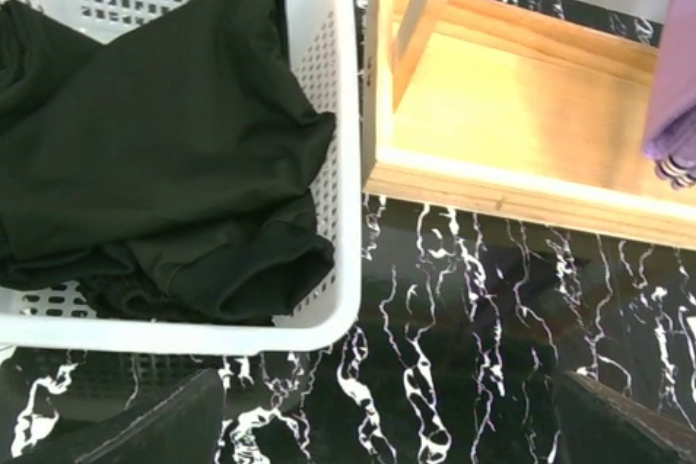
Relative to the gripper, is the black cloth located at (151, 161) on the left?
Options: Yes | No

Yes

